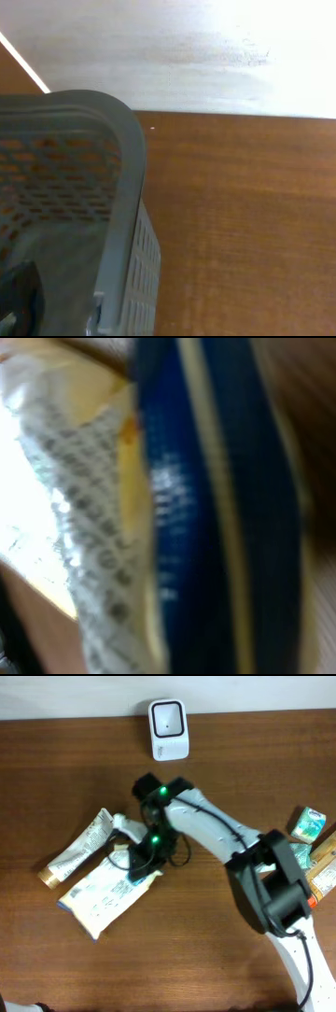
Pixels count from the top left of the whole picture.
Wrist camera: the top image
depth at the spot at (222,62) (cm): 46.8
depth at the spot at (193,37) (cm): 43.6
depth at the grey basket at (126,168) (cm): 22.5
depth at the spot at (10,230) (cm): 49.3
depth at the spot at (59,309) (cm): 45.7
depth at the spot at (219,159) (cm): 52.5
